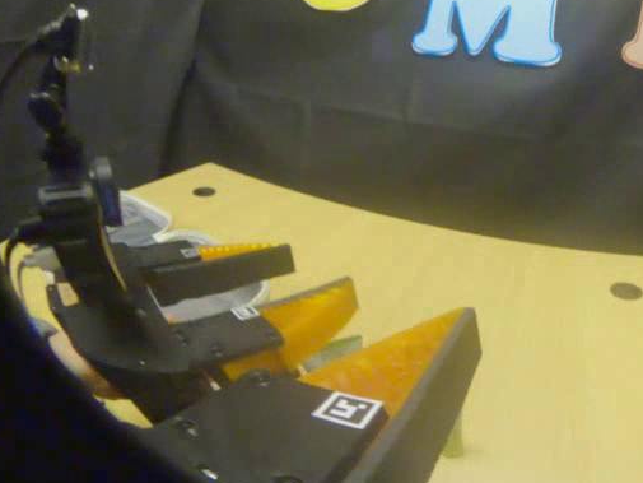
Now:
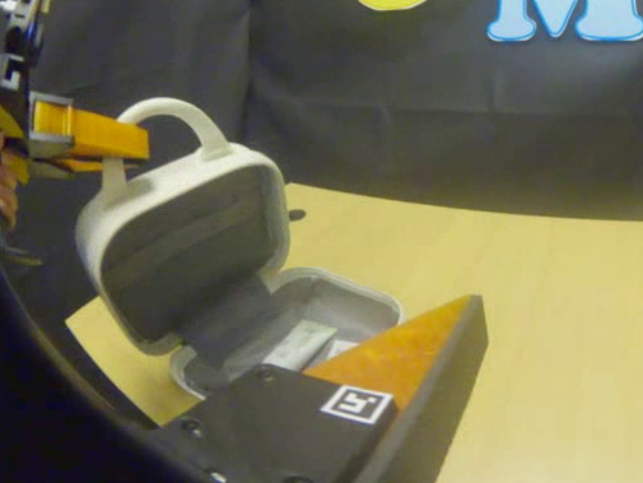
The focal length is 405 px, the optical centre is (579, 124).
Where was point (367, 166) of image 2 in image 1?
[284, 160]
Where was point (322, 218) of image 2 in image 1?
[231, 199]
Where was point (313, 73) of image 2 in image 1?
[251, 63]
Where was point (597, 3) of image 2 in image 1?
[517, 26]
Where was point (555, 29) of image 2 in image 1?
[474, 47]
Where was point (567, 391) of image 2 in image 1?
hidden
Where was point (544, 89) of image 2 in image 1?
[454, 105]
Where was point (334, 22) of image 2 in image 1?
[277, 14]
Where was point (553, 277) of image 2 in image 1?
[424, 285]
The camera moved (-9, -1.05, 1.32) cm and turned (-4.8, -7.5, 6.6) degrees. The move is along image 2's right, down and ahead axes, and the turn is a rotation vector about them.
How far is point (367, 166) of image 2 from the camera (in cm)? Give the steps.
Match in image 1: (284, 160)
Lens distortion: too large to triangulate
Estimated depth ≈ 92.4 cm
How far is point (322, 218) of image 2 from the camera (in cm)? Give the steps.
Match in image 1: (231, 199)
Lens distortion: too large to triangulate
Estimated depth ≈ 66.0 cm
